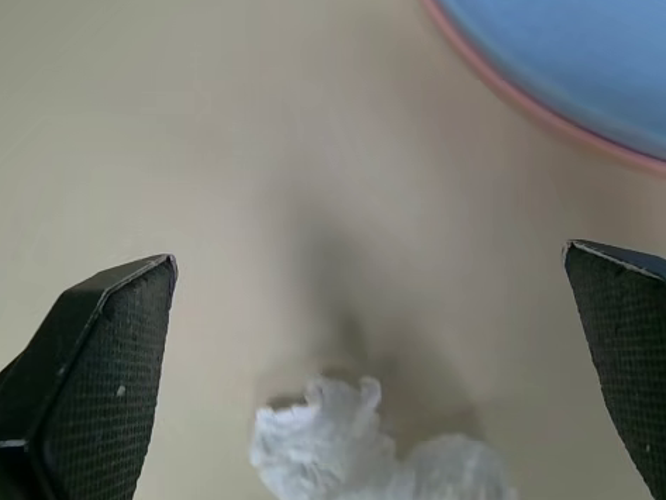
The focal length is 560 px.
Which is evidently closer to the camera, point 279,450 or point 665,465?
point 665,465

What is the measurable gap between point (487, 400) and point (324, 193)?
7.7 cm

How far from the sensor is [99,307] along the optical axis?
70mm

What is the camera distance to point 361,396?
0.156 metres

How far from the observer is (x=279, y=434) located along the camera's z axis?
0.499 ft

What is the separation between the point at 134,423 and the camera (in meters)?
0.077

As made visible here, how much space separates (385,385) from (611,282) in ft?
0.274

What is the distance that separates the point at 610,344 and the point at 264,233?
107mm

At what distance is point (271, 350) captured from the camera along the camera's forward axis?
0.526 ft

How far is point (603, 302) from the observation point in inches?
3.51

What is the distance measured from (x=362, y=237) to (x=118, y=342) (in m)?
0.106

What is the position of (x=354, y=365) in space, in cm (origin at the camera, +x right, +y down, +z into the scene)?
(0.6, 3.3, 16.0)

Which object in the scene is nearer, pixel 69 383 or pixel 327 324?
pixel 69 383

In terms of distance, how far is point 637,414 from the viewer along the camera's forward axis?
0.080 metres

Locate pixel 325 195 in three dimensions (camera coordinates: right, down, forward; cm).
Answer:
(-0.2, -1.7, 17.4)

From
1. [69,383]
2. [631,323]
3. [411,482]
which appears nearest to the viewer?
[69,383]

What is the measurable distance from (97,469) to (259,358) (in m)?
0.094

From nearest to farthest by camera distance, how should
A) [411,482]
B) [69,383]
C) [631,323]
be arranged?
[69,383] → [631,323] → [411,482]

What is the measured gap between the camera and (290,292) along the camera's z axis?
0.166 m

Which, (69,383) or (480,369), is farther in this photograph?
(480,369)

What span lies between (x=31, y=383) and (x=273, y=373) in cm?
10.2

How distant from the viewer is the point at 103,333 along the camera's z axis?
2.71 inches

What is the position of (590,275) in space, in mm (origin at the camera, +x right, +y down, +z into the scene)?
(43, 4, 93)
